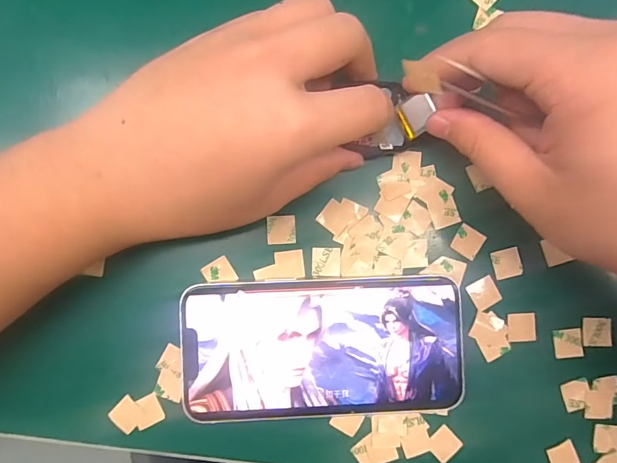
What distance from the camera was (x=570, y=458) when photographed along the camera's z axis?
0.777 feet

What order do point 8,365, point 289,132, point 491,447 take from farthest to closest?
point 491,447
point 8,365
point 289,132

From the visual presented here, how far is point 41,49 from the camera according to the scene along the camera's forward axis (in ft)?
0.70

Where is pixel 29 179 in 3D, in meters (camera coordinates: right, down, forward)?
(-0.108, -0.020, 0.155)

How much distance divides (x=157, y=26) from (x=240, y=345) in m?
0.17

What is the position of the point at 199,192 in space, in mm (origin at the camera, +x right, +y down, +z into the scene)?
(-42, -15, 159)

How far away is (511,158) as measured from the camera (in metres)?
0.18

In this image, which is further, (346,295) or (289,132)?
(346,295)

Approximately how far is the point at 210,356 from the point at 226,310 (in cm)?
2.5

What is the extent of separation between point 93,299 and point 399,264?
163 mm

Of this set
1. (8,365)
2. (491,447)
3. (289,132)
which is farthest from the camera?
(491,447)

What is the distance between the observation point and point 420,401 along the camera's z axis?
0.22 meters

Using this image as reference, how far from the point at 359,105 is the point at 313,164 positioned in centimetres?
4.2

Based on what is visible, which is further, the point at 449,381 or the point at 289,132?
the point at 449,381

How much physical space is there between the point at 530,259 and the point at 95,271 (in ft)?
0.76

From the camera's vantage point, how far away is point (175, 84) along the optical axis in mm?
157

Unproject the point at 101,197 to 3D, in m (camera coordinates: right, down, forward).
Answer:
(-0.080, -0.013, 0.158)

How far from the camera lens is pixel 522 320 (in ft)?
0.77

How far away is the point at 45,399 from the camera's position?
21.5 cm

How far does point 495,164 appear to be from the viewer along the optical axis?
183 mm

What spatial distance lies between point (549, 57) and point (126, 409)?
244 millimetres

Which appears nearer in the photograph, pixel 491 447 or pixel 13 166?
pixel 13 166

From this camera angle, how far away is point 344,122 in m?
0.16
